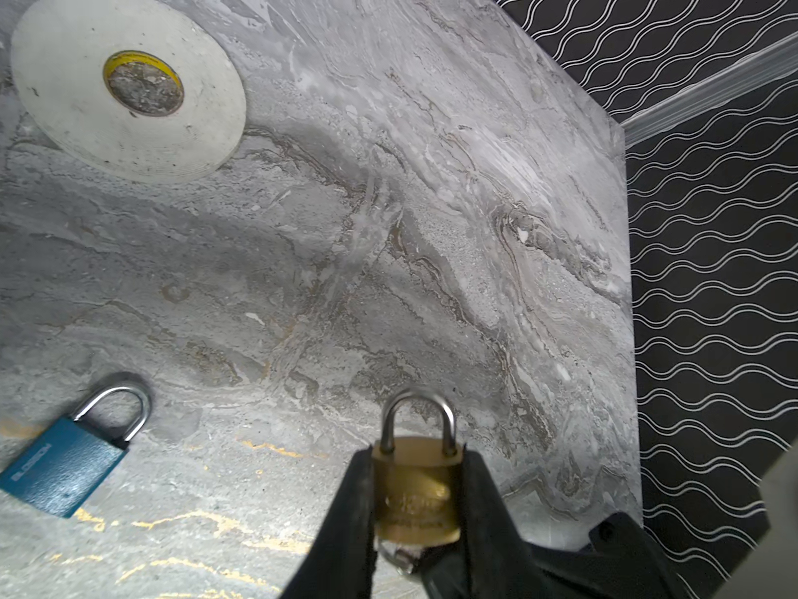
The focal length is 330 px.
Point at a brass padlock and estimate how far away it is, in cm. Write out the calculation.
Position in the image: (416, 462)
Edges: (374, 465), (460, 468)
Span in the image = √((460 - 374)² + (468 - 465)²) = 86 px
Actual span ≈ 2.2 cm
Distance from the camera = focal length · actual span / span in the image = 330 · 2.2 / 86 = 8.4 cm
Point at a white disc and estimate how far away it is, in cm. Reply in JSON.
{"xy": [67, 36], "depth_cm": 20.0}
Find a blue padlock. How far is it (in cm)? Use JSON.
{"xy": [54, 475], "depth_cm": 17.1}
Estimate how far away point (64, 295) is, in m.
0.192
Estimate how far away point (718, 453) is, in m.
0.483
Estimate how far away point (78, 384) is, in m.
0.190
